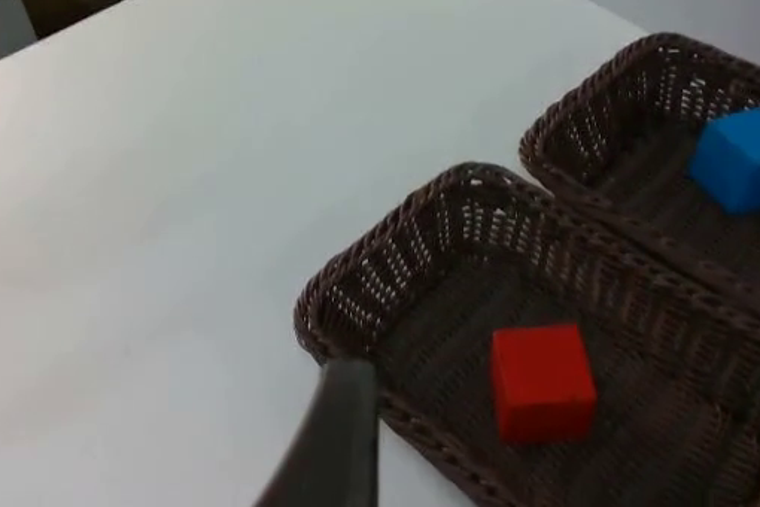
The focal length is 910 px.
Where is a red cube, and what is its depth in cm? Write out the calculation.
Pixel: (543, 383)
Edges: (538, 326), (549, 444)
Size in the image = √((549 − 538)² + (444 − 326)²) = 119 px
Actual size ≈ 7.0 cm
Depth = focal length × actual size ÷ size in the image = 910 × 7.0 ÷ 119 = 53.5 cm
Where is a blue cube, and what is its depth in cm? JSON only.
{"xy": [751, 160], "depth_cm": 60.7}
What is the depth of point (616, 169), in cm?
68.2
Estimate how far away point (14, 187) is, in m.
0.743
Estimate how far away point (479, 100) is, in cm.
77.4
